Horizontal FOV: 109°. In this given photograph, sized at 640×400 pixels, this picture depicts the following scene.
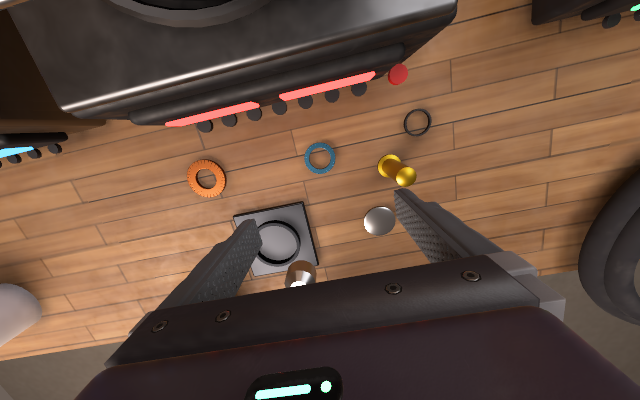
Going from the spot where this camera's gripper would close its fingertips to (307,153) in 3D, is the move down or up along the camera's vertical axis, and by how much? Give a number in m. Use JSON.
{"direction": "up", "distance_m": 0.118}

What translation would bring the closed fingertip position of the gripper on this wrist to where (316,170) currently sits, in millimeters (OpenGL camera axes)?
(-12, 82, -342)

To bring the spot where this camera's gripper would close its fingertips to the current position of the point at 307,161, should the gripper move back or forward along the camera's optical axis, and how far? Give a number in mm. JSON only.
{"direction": "forward", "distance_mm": 336}

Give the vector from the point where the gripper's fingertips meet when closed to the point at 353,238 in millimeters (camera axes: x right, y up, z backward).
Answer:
(81, -83, -403)

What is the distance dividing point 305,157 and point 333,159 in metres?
0.063

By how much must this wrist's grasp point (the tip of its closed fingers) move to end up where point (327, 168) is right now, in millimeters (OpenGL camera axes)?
(13, 86, -340)

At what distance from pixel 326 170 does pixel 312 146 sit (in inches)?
2.44

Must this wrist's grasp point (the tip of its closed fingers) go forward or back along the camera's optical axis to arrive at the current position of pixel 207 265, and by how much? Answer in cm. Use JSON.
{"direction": "back", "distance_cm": 6.1}

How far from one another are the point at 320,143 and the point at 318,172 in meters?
0.065

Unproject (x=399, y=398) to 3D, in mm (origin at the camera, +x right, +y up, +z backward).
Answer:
(13, -34, -39)

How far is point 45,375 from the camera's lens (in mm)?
1880

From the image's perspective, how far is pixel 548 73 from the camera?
464 mm

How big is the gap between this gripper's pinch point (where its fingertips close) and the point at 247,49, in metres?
0.213

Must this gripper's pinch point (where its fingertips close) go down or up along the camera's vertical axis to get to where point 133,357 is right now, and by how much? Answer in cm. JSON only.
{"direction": "down", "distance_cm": 2.7}

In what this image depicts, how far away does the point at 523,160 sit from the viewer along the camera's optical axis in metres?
0.518

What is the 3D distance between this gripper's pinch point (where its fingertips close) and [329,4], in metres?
0.226

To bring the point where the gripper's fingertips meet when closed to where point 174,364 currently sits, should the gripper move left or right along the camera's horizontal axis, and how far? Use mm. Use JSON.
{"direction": "left", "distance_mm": 39}

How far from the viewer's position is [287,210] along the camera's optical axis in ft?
1.819

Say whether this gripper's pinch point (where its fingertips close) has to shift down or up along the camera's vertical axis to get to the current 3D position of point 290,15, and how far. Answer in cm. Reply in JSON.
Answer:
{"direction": "up", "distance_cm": 21.1}

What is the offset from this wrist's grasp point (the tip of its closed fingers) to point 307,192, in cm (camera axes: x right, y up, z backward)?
(-3.4, 3.3, -36.9)
